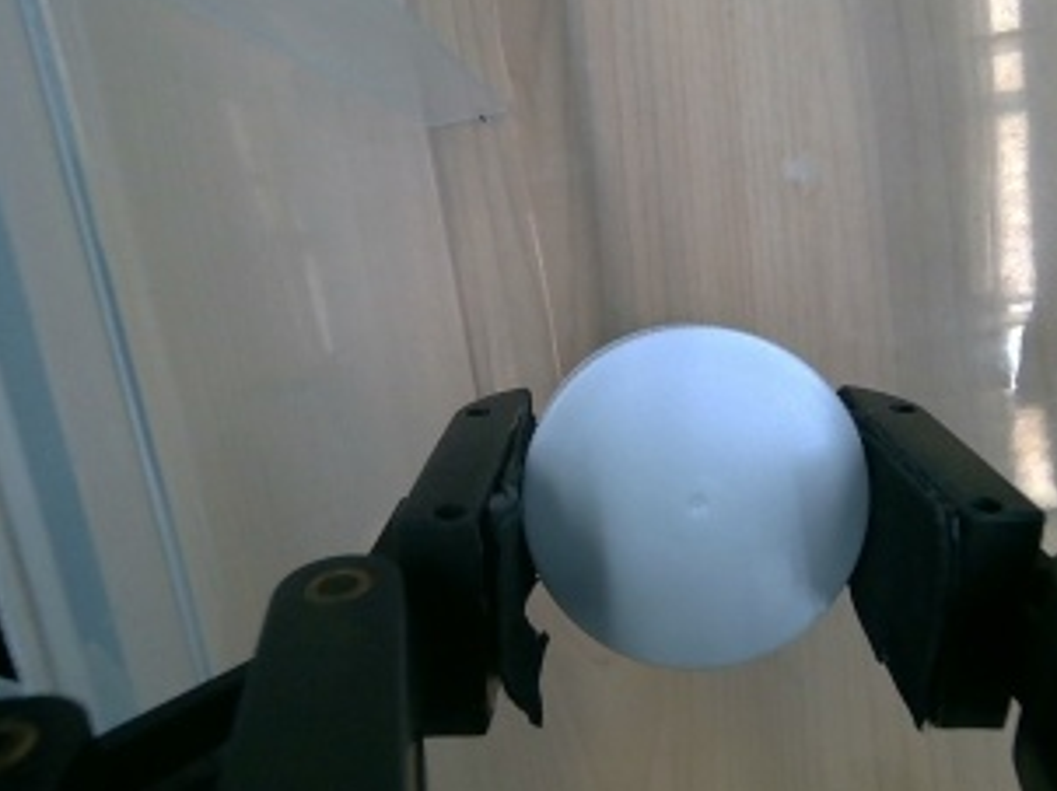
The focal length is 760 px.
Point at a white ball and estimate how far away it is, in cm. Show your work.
Pixel: (687, 495)
Edge pixels: (696, 327), (696, 666)
Apparent span = 666 - 327 = 339 px
Real span ≈ 3.9 cm
Depth = focal length * real span / apparent span = 760 * 3.9 / 339 = 8.7 cm
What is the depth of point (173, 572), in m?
0.167
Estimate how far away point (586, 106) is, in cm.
14.3
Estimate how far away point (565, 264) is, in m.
0.149
